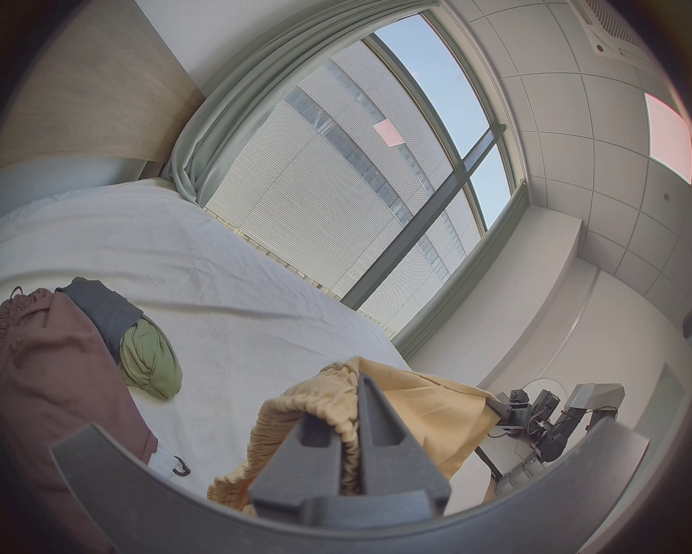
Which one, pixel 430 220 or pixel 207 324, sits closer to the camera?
pixel 207 324

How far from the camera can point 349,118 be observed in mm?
996

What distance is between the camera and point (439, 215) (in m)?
1.469

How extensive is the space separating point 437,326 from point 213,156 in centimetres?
242.7

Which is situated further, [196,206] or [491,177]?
[491,177]

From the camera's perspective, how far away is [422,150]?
4.237 ft

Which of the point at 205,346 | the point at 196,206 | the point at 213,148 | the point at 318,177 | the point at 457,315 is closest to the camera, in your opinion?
the point at 205,346

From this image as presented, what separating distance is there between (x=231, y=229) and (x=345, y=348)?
0.982 m

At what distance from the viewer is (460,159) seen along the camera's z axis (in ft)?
4.574

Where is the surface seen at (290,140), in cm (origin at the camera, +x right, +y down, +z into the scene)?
(-32.5, -82.6, 94.6)

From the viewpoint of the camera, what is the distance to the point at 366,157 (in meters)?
1.162

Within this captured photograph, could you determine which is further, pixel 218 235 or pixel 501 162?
pixel 501 162

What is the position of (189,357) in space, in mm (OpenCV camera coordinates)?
(-297, 152, 276)

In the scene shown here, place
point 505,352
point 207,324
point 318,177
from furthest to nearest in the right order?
1. point 505,352
2. point 318,177
3. point 207,324

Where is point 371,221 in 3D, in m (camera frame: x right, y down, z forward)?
(0.203, -0.433, 1.402)

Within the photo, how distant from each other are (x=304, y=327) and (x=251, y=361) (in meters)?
0.332

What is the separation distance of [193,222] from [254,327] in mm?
582

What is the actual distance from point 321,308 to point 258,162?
942 millimetres

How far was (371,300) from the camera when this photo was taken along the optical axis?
1.645 metres

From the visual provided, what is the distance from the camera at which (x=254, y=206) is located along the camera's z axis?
3.443 ft

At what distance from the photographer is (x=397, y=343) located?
185.4cm

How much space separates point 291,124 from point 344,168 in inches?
17.43

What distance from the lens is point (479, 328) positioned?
1.715 meters
